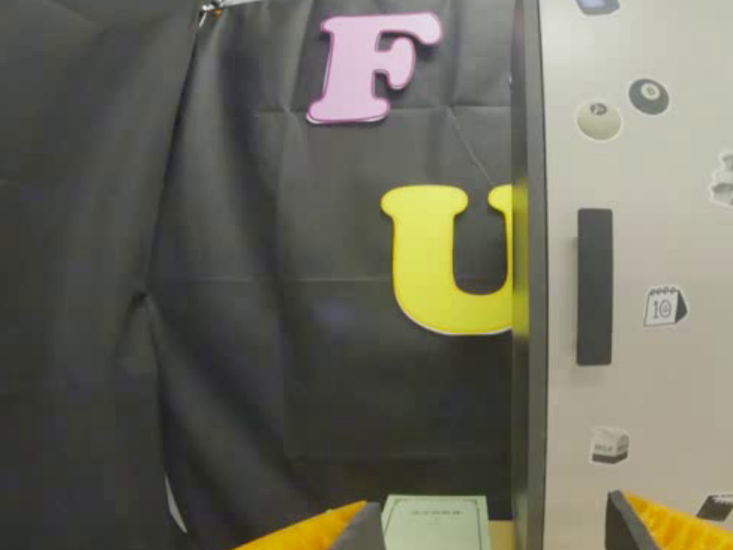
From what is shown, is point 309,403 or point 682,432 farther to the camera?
point 309,403

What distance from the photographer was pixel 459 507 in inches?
28.49

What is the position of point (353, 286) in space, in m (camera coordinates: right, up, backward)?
(-0.028, -0.027, -0.956)

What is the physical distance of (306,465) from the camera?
3.140ft

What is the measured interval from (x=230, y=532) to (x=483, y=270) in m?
0.915

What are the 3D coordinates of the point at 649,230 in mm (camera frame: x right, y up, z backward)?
(246, 46, -364)

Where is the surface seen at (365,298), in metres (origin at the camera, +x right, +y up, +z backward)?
(-0.004, -0.054, -0.947)

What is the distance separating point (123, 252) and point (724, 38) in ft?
3.546

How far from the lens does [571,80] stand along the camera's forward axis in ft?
1.266

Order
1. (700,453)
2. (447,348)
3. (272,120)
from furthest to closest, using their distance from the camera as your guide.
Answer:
(272,120)
(447,348)
(700,453)

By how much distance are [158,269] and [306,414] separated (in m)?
0.484

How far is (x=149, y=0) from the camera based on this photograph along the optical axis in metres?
0.927

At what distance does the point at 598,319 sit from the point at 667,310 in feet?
0.242

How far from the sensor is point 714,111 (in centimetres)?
34.6

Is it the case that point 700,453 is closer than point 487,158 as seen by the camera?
Yes

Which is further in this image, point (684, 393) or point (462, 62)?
point (462, 62)

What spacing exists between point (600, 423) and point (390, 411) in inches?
23.05

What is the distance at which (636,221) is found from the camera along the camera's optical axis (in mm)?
368

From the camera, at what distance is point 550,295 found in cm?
39.3

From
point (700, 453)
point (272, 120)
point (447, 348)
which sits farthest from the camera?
point (272, 120)

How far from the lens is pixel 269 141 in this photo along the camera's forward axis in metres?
1.036

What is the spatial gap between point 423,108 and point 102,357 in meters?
0.887

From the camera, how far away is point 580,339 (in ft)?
1.183
